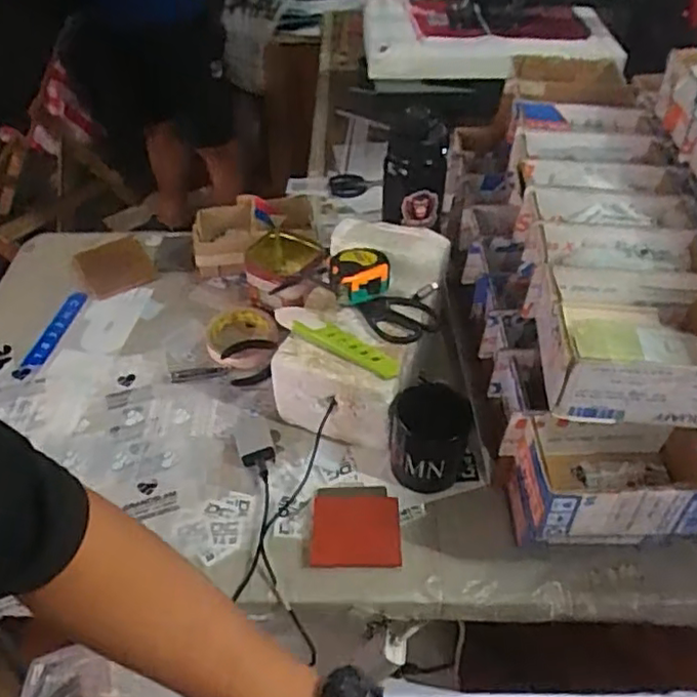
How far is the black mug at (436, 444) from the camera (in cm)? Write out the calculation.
Endpoints: (428, 381), (428, 494)
Real span ≈ 12.2 cm
Span in pixels = 494 − 381 = 113 px
Focal length ≈ 660 px
Depth = focal length × real span ÷ span in pixels = 660 × 12.2 ÷ 113 = 71.3 cm
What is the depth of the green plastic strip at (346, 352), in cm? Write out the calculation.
Endpoints: (294, 321), (398, 374)
Real span ≈ 12.8 cm
Span in pixels = √((398 − 294)² + (374 − 321)²) = 117 px
Depth = focal length × real span ÷ span in pixels = 660 × 12.8 ÷ 117 = 72.2 cm
